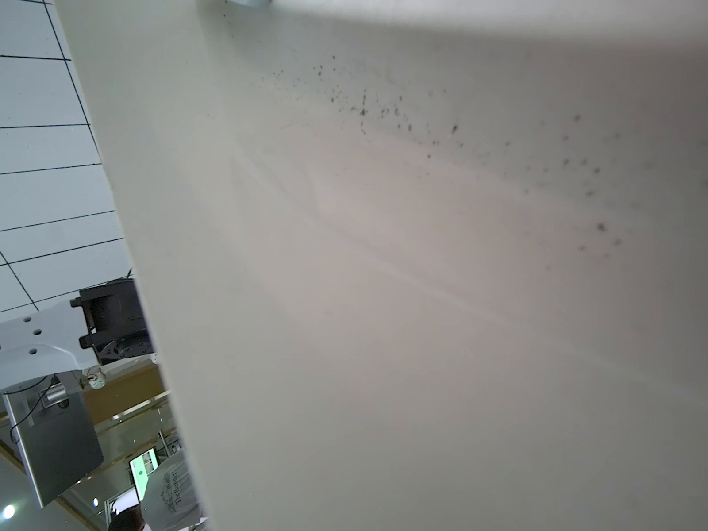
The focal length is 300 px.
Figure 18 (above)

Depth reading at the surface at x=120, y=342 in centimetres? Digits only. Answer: 33.8
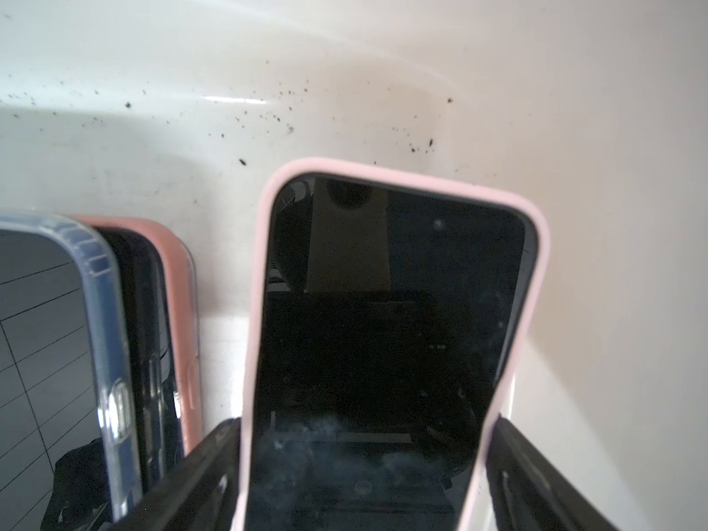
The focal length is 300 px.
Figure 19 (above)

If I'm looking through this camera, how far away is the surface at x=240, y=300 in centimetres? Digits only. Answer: 12.4
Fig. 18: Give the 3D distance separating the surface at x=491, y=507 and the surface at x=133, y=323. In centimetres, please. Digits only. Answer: 40.3
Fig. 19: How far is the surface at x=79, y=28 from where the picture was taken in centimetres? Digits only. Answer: 10.1
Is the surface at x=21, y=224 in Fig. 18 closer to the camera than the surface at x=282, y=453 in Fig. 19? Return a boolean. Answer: false
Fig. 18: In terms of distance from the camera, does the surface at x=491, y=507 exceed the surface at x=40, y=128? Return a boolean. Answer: false
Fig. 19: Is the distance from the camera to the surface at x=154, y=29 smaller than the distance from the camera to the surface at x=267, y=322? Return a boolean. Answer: false
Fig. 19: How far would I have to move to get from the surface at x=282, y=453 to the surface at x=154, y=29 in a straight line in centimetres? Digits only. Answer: 13.4
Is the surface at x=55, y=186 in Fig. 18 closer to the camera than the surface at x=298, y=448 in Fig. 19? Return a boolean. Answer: false
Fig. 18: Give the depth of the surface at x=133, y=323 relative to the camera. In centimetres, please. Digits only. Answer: 33.9
